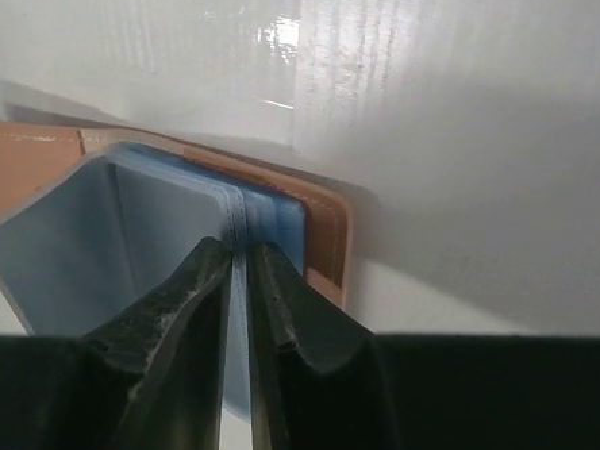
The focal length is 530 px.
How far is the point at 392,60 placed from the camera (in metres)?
0.124

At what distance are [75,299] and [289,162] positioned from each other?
3.13 inches

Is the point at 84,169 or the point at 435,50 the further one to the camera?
the point at 84,169

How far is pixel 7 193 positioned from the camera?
194mm

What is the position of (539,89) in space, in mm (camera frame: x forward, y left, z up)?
(114, -50, 28)

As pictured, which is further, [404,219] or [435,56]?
[404,219]

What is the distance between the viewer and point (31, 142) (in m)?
0.179

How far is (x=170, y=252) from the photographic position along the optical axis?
17.1 centimetres

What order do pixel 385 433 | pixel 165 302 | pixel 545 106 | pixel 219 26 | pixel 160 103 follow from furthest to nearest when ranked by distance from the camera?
pixel 160 103
pixel 219 26
pixel 545 106
pixel 165 302
pixel 385 433

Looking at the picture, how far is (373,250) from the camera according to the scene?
155mm

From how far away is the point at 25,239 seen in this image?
14.0 centimetres

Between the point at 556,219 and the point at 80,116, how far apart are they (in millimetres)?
153

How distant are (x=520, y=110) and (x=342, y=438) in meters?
0.096

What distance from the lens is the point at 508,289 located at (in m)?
0.142

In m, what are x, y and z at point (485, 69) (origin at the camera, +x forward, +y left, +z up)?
(0.116, -0.040, 0.034)

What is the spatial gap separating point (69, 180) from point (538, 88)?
4.92 inches

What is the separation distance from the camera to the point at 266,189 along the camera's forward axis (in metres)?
0.151

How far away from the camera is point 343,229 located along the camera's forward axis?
0.148m

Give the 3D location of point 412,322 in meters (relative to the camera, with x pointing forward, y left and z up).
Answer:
(0.162, -0.033, -0.028)

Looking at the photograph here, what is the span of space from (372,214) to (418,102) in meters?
0.035

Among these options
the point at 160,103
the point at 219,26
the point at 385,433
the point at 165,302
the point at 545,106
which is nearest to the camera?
the point at 385,433

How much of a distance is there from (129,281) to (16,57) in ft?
0.307

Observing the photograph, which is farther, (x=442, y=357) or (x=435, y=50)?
(x=435, y=50)
